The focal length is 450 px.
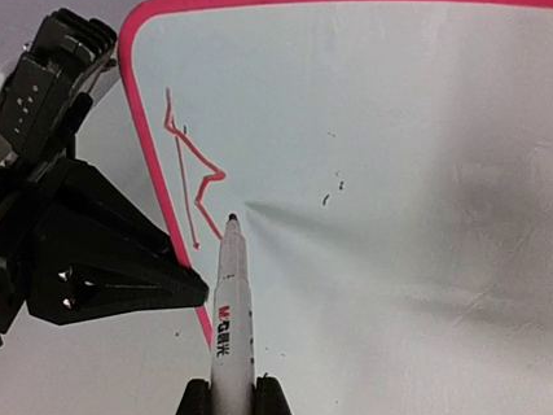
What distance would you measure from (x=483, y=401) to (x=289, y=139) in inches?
5.34

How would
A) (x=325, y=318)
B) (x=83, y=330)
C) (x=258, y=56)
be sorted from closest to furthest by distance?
(x=258, y=56), (x=325, y=318), (x=83, y=330)

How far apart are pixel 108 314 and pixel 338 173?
0.137 meters

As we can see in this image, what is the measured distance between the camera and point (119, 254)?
181 millimetres

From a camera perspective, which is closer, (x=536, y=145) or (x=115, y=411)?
(x=536, y=145)

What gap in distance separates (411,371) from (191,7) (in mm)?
159

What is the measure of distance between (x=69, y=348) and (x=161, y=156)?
32.1cm

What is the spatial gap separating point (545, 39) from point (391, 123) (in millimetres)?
46

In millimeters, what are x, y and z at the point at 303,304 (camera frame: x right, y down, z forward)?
(11, 38, 175)

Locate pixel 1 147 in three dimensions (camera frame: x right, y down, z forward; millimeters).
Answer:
(-110, -23, 155)

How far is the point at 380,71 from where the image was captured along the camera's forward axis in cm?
10.7

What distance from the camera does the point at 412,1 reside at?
0.300 feet

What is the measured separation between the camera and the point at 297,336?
0.190 m

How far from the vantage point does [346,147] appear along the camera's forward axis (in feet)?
0.410

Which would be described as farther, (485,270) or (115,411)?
(115,411)

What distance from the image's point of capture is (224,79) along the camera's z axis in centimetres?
12.9

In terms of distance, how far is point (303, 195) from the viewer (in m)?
0.142

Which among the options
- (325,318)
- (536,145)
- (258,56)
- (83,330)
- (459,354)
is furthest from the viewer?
(83,330)

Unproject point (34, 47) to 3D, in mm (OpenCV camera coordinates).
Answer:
(-82, -54, 129)

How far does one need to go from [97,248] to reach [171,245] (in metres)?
0.034

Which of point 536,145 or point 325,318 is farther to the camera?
point 325,318

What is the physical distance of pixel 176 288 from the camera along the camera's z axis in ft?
0.634

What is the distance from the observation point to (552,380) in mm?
142
